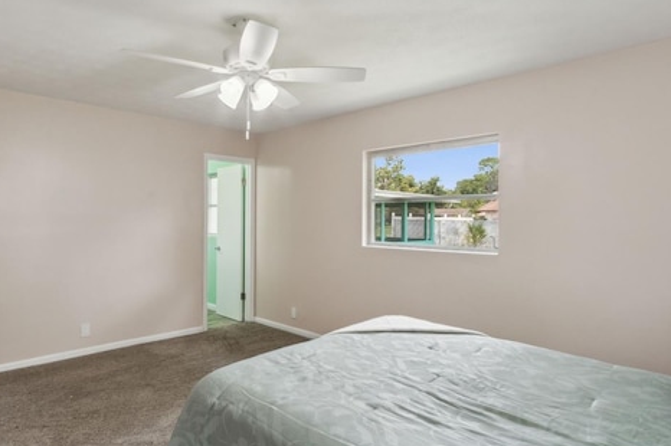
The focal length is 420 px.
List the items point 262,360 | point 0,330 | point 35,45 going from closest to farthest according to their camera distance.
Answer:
point 262,360, point 35,45, point 0,330

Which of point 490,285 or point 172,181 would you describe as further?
point 172,181

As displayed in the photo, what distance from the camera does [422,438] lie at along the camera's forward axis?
51.9 inches

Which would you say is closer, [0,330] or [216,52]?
[216,52]

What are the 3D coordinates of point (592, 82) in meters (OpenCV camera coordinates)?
(1.71, -0.94, 2.94)

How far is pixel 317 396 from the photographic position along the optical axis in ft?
5.14

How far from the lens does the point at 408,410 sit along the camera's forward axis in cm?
151

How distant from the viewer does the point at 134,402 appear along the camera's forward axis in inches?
115

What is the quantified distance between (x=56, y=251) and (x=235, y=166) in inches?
92.7

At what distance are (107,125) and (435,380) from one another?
388 centimetres

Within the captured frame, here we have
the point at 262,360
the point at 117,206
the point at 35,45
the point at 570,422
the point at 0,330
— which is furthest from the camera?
the point at 117,206

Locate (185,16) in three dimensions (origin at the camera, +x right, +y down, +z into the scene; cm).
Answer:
(-83, -113, 222)

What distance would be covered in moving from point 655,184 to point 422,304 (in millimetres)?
1882

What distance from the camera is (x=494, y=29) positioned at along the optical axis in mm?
2500

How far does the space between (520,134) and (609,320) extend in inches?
56.0

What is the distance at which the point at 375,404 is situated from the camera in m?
1.54

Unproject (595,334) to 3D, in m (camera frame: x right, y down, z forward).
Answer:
(1.74, 0.75, 2.97)

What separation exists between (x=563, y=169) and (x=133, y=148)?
3.92 metres

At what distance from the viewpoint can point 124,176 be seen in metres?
4.18

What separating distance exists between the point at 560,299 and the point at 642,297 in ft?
1.53

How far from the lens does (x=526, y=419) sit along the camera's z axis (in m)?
1.46

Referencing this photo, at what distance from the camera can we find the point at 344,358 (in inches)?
79.3

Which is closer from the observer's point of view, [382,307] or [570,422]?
[570,422]
